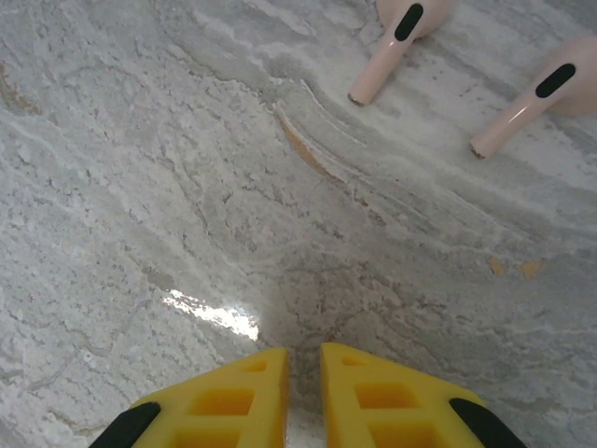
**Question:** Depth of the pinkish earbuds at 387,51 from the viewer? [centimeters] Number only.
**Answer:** 8.3

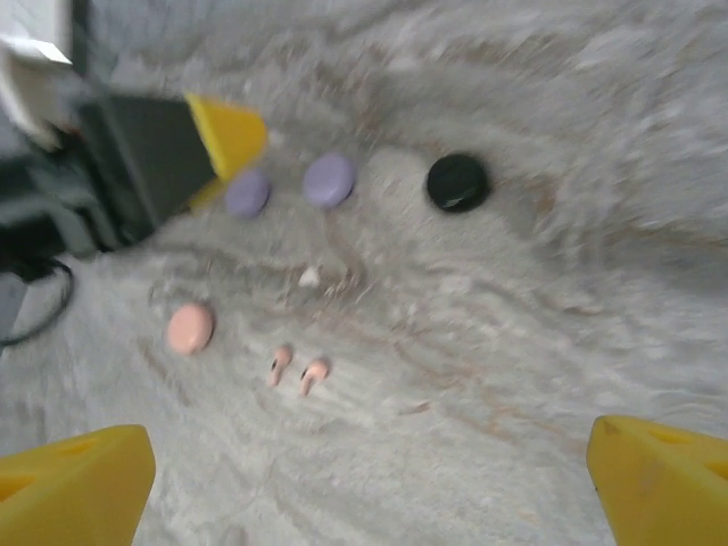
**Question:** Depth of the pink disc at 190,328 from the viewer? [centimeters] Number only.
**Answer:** 41.7

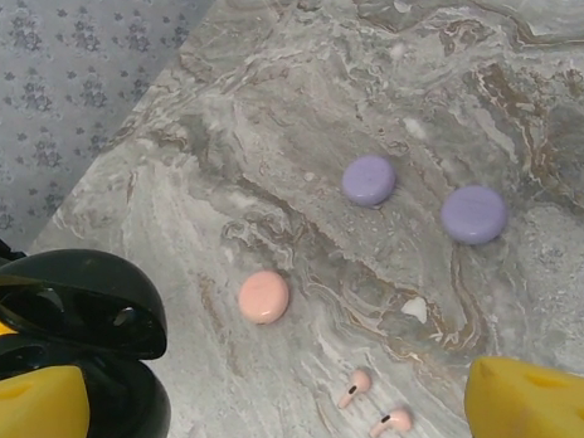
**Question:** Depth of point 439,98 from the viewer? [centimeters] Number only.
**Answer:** 48.2

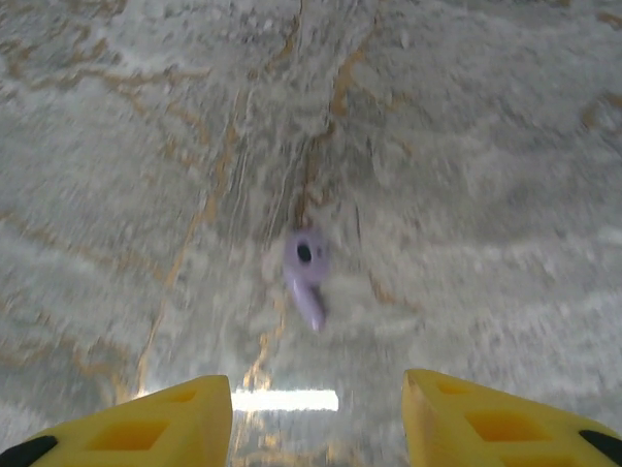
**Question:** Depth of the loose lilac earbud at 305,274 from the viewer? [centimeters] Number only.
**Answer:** 12.9

